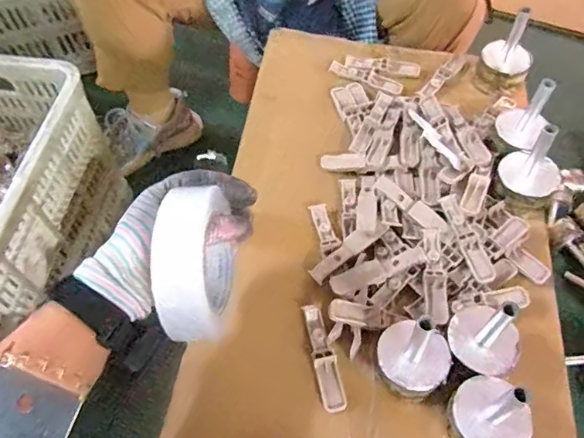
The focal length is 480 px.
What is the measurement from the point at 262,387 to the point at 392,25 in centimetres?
54.3

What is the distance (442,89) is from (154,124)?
56.8 centimetres

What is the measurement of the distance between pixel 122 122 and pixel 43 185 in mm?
316

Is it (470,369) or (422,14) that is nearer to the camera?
(470,369)

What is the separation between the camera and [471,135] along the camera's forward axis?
0.555 meters

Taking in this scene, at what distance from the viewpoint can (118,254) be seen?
1.209 feet

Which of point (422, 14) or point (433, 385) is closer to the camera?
point (433, 385)

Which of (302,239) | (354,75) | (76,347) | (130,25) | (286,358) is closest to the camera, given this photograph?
(76,347)

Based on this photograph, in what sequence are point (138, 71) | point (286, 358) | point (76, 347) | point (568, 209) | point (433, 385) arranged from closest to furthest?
point (76, 347) < point (433, 385) < point (286, 358) < point (138, 71) < point (568, 209)

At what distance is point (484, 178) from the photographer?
52.1cm

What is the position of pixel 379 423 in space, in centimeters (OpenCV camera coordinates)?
(7.7, 17.9, 41.1)

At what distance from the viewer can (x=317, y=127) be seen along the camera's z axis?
1.966 ft

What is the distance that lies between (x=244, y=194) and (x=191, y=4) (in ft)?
1.623

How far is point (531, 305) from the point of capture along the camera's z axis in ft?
1.533

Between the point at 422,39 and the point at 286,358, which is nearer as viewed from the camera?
the point at 286,358

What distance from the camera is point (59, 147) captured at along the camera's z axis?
0.685m

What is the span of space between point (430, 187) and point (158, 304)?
1.090ft

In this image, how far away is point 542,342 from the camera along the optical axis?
1.443 feet

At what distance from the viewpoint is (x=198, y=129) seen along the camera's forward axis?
3.353 ft

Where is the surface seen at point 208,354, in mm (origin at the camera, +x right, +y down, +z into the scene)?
(-79, 128, 450)

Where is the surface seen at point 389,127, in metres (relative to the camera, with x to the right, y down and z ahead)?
(0.120, -0.111, 0.582)

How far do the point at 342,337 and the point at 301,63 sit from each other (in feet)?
1.203

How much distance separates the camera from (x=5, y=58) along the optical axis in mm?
743
